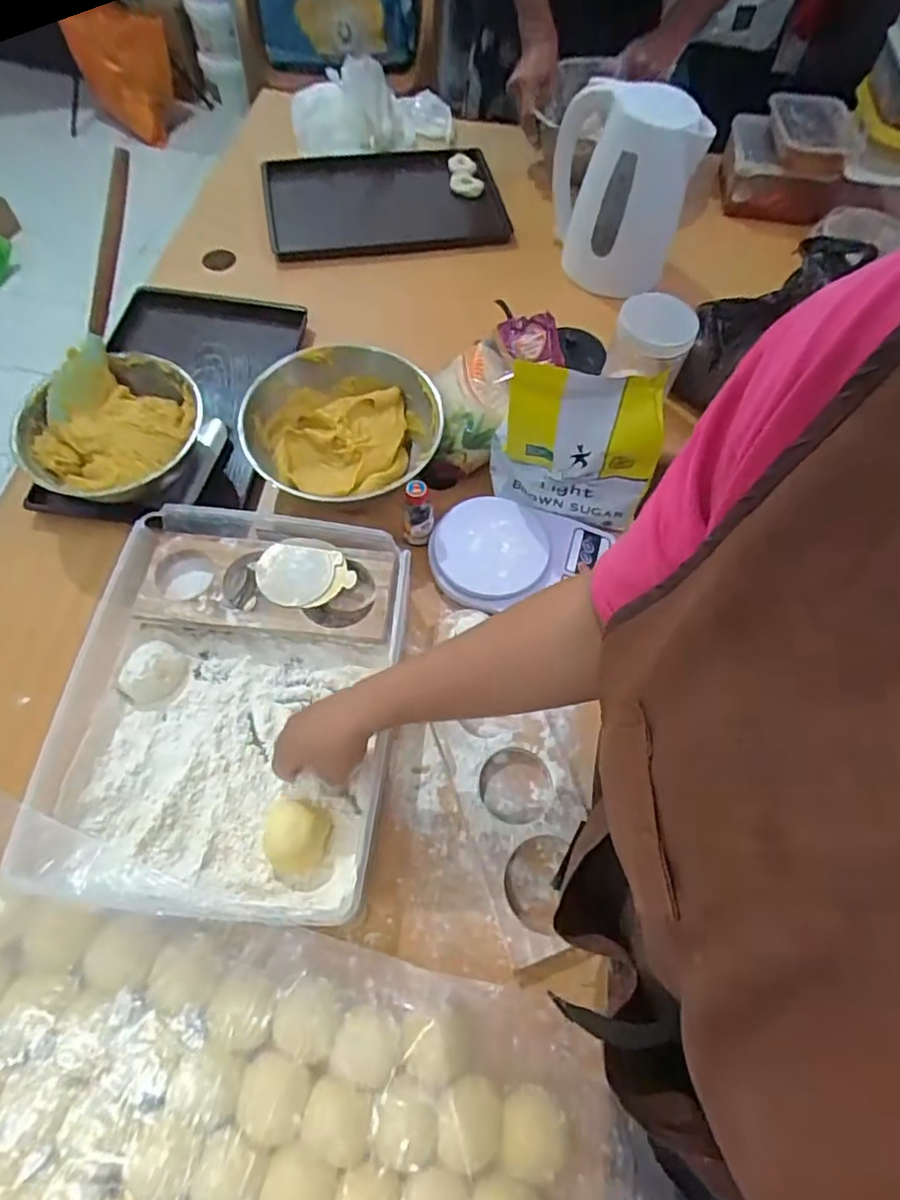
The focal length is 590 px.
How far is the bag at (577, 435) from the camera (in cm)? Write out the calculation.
Edges: (491, 446), (663, 446)
Real size ≈ 17.5 cm
Apparent size = 663 - 491 = 172 px
Distance from the camera = focal length × real size / apparent size = 590 × 17.5 / 172 = 60.0 cm
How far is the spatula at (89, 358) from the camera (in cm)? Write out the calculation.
Edges: (129, 152), (53, 424)
Real size ≈ 30.1 cm
Apparent size = √((129 - 53)² + (424 - 152)²) = 282 px
Distance from the camera = focal length × real size / apparent size = 590 × 30.1 / 282 = 63.0 cm
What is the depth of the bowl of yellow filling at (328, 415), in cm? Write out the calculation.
Edges: (237, 424), (444, 424)
Real size ≈ 23.7 cm
Apparent size = 444 - 237 = 207 px
Distance from the camera = focal length × real size / apparent size = 590 × 23.7 / 207 = 67.6 cm
